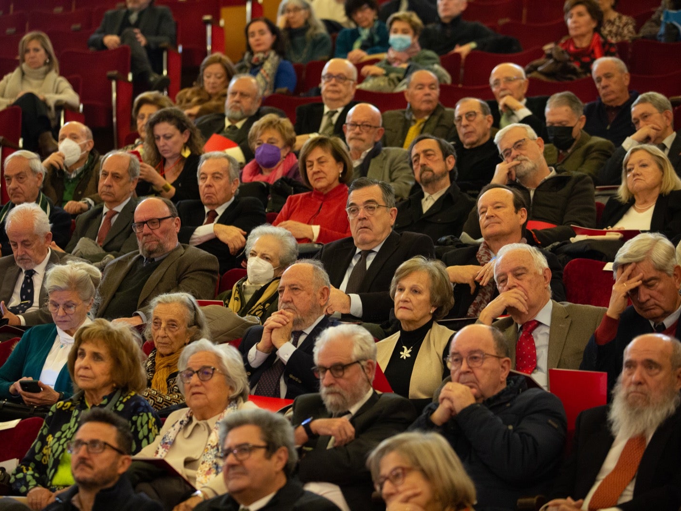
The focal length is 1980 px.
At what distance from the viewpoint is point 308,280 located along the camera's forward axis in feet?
21.8

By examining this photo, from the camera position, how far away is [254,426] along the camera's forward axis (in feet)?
15.7

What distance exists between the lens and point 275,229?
777 cm

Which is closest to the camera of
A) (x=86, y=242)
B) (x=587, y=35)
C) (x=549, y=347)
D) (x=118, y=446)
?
(x=118, y=446)

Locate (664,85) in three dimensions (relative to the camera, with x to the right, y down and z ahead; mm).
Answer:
(1869, -980, 11452)

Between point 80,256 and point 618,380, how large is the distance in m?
4.25

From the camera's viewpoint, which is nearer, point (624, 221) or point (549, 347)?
point (549, 347)

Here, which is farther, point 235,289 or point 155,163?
point 155,163

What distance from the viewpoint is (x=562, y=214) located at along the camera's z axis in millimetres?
8607

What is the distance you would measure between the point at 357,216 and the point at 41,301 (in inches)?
57.7

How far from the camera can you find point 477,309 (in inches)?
279

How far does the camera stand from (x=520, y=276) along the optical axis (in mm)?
6320

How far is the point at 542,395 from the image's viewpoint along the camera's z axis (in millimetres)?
5306

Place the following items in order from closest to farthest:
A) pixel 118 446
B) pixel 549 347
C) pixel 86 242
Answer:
pixel 118 446 < pixel 549 347 < pixel 86 242

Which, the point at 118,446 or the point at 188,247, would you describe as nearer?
the point at 118,446

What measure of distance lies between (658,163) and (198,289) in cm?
201

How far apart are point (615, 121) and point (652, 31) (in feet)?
6.52

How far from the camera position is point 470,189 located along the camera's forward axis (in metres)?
9.49

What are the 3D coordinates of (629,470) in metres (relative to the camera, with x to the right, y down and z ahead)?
(0.72, 0.53, 4.93)

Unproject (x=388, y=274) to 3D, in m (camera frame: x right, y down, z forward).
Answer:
(0.18, 0.07, 7.53)

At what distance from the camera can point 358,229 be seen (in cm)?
767

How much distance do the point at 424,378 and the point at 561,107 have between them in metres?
4.08

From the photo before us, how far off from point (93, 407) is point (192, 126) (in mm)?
4830
